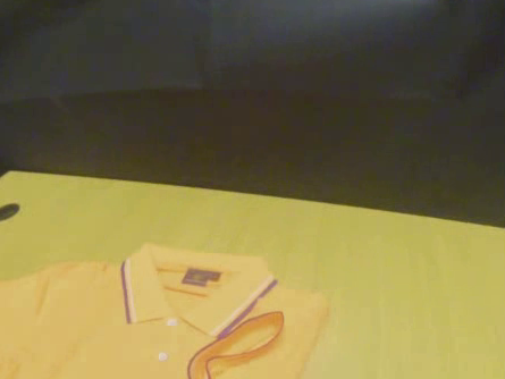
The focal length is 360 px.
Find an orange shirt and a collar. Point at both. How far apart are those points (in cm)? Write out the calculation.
Orange shirt: pixel (92, 337), depth ≈ 33.7 cm
Collar: pixel (213, 314), depth ≈ 36.7 cm
Offset in the image plane ≈ 12.5 cm
Depth offset = 36.7 - 33.7 = 3.0 cm
Straight-line distance = √(offset in the image plane² + depth offset²) = √(12.5² + 3.0²) = 12.9 cm
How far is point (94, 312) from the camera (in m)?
0.37
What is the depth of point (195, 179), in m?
0.62
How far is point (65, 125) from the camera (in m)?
0.63
